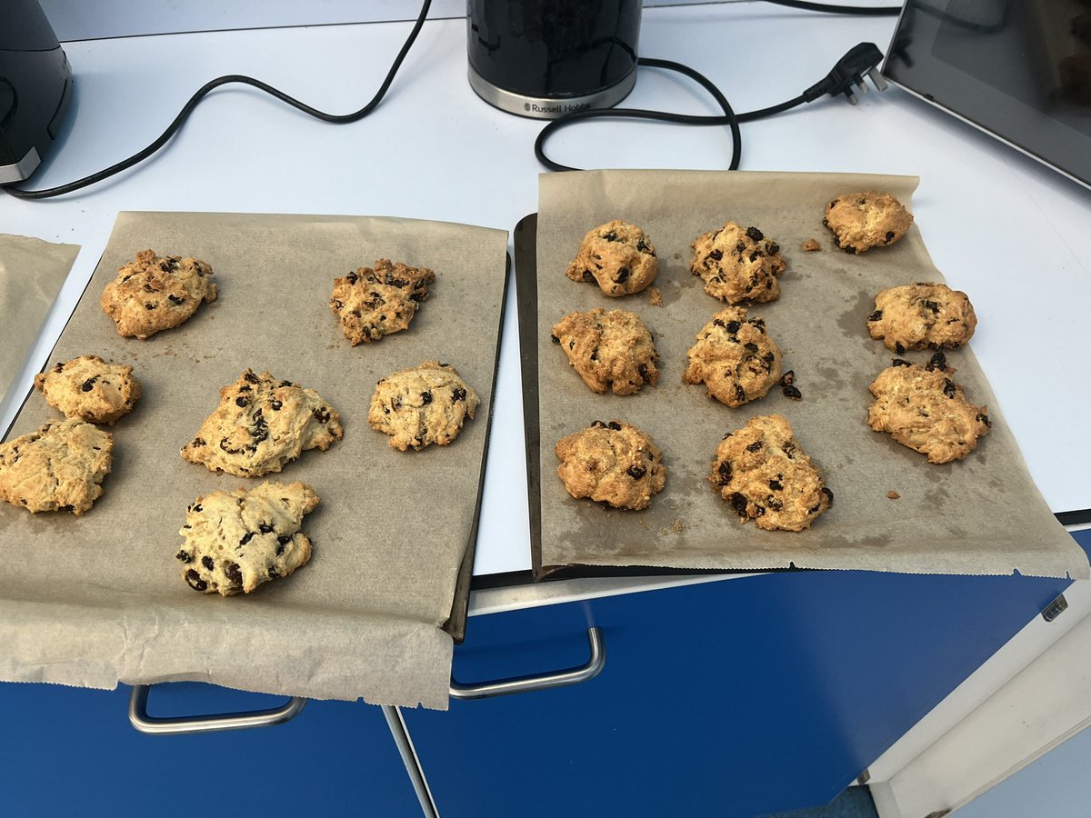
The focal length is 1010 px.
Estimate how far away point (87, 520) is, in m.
0.68
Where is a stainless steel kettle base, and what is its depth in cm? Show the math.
Position in the image: (550, 104)
Opposite edges: (478, 94), (626, 94)
Size in the image = 626 - 478 = 148 px
Actual size ≈ 14.0 cm
Distance from the camera = focal length × actual size / size in the image = 1010 × 14.0 / 148 = 95.5 cm
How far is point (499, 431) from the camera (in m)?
0.75
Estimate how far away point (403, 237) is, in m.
0.85
